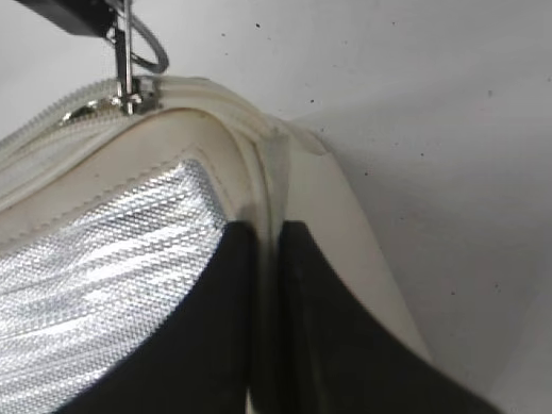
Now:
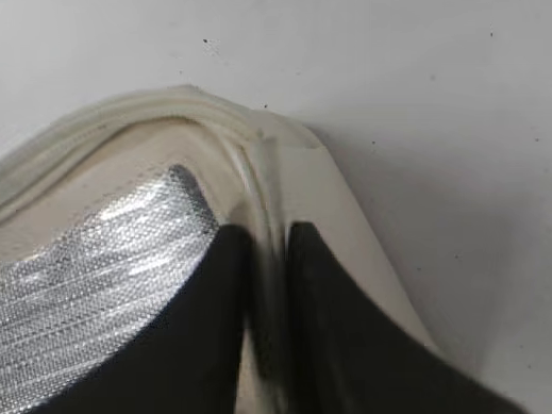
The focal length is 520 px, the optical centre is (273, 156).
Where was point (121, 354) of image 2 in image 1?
on the gripper
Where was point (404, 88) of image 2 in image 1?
[458, 102]
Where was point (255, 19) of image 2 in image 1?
[307, 9]
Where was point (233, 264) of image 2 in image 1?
on the gripper
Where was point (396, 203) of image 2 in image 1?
[431, 223]
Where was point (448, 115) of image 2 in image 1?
[501, 137]
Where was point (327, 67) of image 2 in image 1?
[377, 69]
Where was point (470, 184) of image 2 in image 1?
[515, 214]
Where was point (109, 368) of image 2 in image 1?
on the gripper
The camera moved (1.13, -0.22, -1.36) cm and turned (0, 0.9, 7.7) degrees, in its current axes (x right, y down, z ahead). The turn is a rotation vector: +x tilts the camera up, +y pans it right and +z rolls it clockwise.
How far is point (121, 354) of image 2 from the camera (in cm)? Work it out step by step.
In image 1: it moves with the camera, so can't triangulate
Depth by eye ≈ 7.2 cm
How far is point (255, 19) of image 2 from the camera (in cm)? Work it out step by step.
In image 1: (307, 9)
Lens distortion: small
Corrected for the turn = (307, 9) rotated by (0, -0.9, -7.7) degrees = (279, 6)
Shift in x = 279 - 255 = 24 px
Pixels from centre = 279 - 273 = 6 px
Depth = (focal length * move right - pixels from centre * move ahead) / shift = (520 * 1.13 - 6 * (-1.36)) / 24 = (587.6 - (-8.16)) / 24 = 595.76 / 24 = 24.8 cm
